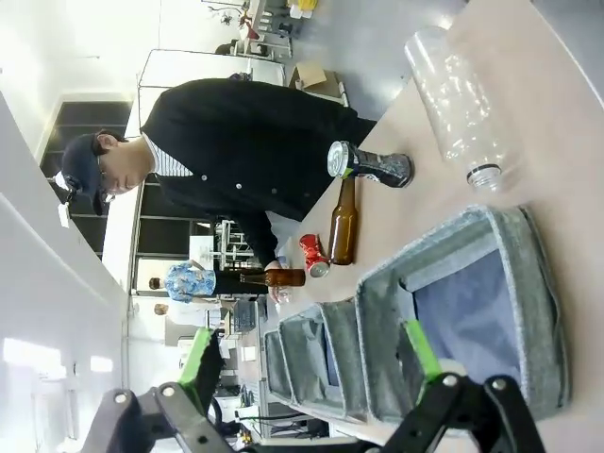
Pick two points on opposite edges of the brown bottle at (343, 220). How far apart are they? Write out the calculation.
Actual size: about 5.3 cm
Opposite edges: (331, 219), (357, 222)
Size in the image = sqrt((357 - 331)^2 + (222 - 219)^2) = 26 px
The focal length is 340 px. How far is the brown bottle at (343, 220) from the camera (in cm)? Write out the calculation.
Depth = focal length * actual size / size in the image = 340 * 5.3 / 26 = 69.3 cm
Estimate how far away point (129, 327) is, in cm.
507.4
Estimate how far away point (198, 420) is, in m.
0.076
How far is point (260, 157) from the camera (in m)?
0.926
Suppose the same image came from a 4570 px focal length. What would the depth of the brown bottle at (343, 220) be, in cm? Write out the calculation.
Depth = focal length * actual size / size in the image = 4570 * 5.3 / 26 = 931.6 cm
